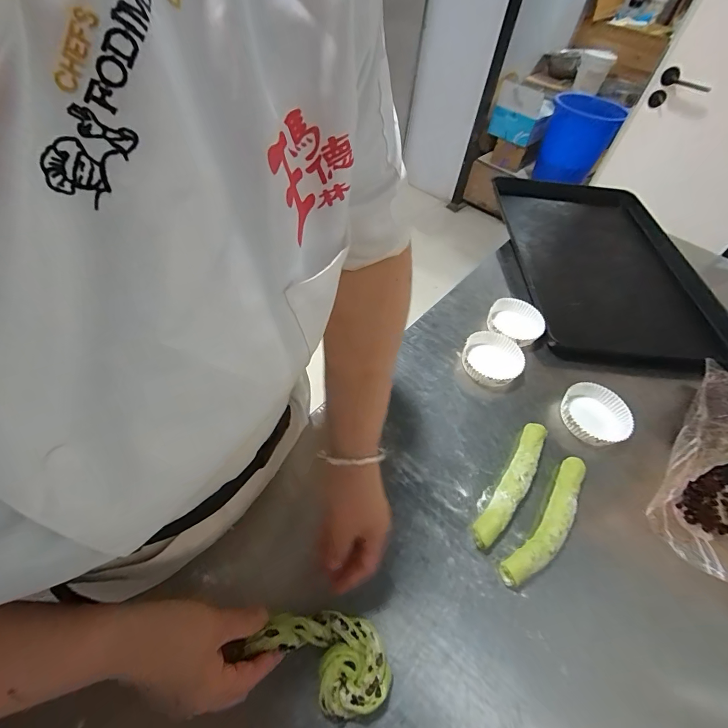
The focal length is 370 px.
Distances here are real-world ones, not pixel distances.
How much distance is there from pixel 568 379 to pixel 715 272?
59.9 centimetres

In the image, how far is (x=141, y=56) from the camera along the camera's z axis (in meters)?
0.124

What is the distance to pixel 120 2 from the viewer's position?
0.117m

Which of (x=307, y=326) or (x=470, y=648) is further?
(x=470, y=648)

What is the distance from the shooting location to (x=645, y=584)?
472 mm

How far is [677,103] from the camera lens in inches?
51.98

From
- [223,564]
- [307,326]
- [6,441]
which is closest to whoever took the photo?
[6,441]

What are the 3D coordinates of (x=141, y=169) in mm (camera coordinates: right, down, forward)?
(-83, -72, 136)

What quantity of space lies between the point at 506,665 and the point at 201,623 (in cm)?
30.9

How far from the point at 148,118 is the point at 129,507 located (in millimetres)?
160

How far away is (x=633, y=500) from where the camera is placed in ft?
1.678

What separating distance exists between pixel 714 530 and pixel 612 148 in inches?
64.86

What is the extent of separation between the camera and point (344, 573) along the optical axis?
0.360 metres

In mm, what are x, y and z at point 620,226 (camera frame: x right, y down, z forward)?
(690, -369, 986)

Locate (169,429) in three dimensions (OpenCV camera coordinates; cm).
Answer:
(-9.1, 3.1, 17.3)

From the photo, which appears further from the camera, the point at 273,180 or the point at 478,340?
the point at 478,340

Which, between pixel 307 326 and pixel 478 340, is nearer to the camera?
pixel 307 326

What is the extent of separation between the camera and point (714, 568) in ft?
1.392

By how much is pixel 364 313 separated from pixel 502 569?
334mm

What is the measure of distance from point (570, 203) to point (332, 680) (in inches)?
46.51

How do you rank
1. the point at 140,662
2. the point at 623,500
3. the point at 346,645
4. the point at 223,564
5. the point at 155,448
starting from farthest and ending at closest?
the point at 623,500 → the point at 223,564 → the point at 346,645 → the point at 140,662 → the point at 155,448

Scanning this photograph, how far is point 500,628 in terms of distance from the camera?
40.2cm

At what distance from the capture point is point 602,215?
101.4 centimetres
